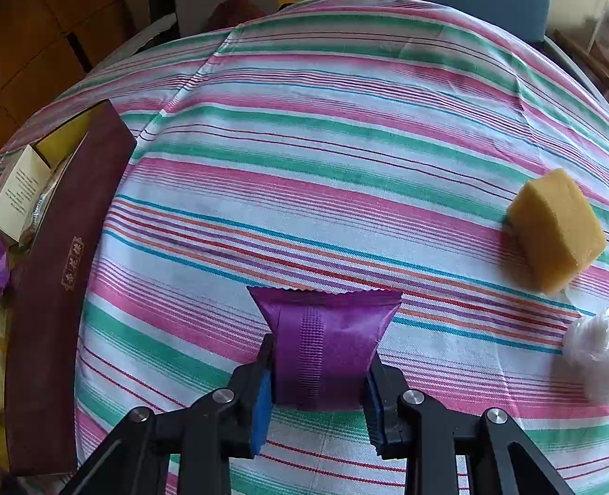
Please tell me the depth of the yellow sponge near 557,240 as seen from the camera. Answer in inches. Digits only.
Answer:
4.3
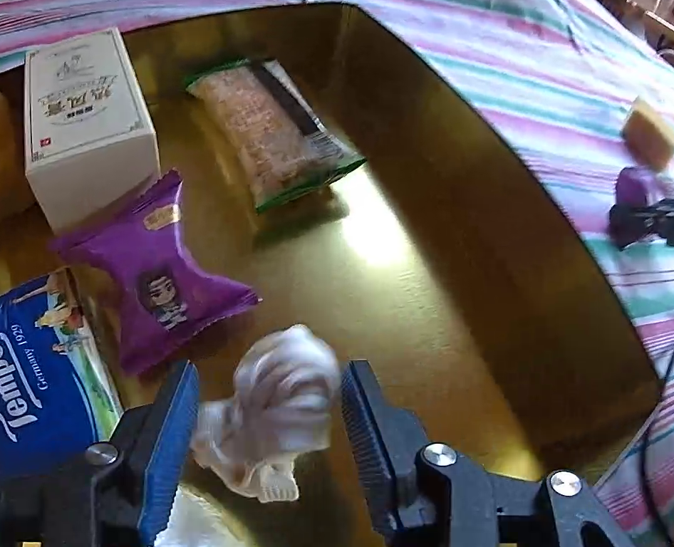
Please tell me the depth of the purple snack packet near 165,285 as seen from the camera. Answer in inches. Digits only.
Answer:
5.5
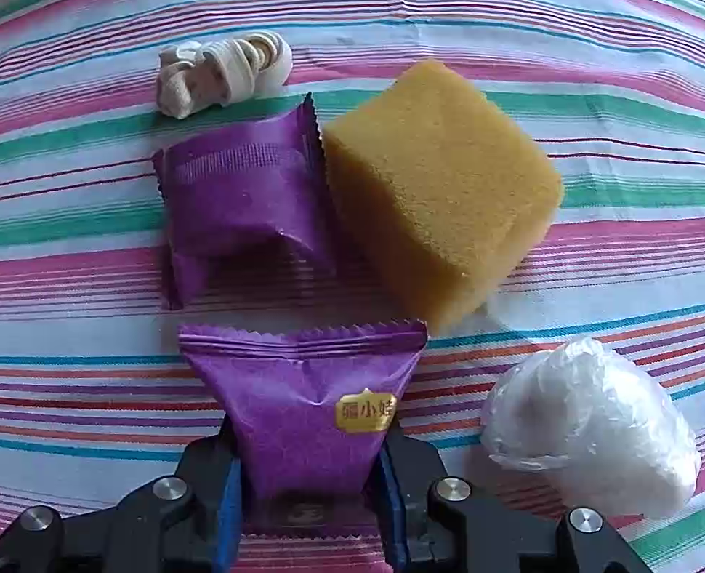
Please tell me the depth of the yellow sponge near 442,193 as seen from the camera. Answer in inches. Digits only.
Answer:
4.5
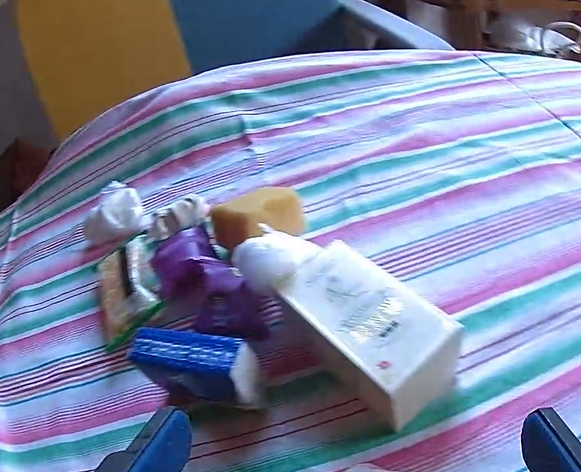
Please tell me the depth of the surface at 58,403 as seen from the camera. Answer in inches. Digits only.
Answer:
10.6
